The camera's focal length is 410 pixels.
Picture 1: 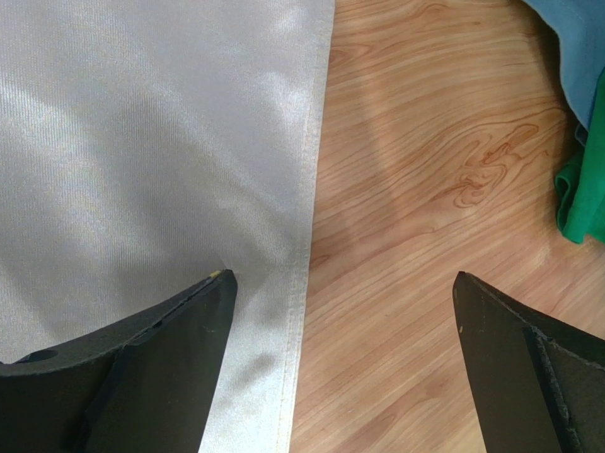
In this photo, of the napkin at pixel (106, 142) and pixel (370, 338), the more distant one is pixel (370, 338).
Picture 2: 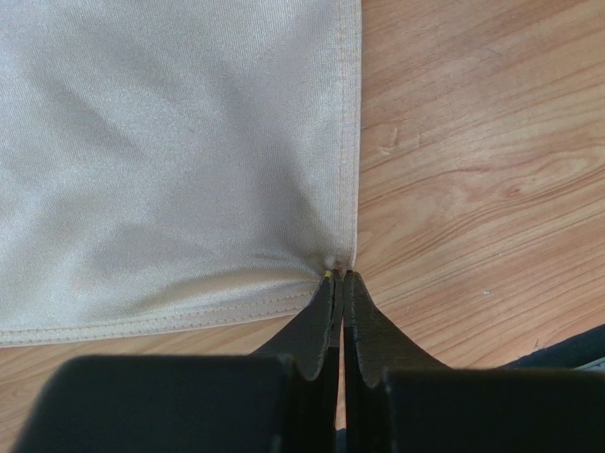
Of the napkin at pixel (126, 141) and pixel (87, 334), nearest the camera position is the napkin at pixel (126, 141).
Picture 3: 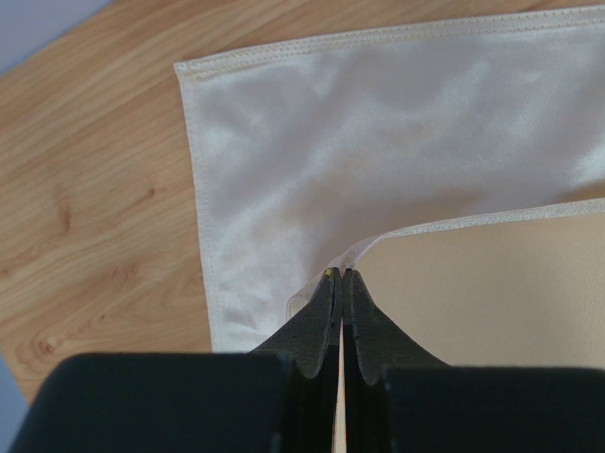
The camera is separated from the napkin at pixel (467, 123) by 0.17 meters.
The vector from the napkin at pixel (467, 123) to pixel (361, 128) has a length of 0.05 meters.
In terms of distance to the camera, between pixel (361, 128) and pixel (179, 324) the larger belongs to pixel (179, 324).
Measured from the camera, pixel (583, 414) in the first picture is 0.06 meters away.
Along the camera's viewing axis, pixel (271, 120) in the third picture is 0.20 meters out.
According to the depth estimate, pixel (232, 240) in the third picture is 0.22 meters from the camera.
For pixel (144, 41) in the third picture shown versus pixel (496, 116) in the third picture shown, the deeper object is pixel (144, 41) in the third picture shown.
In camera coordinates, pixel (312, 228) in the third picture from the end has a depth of 0.17 meters.
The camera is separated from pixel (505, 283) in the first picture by 0.24 meters.
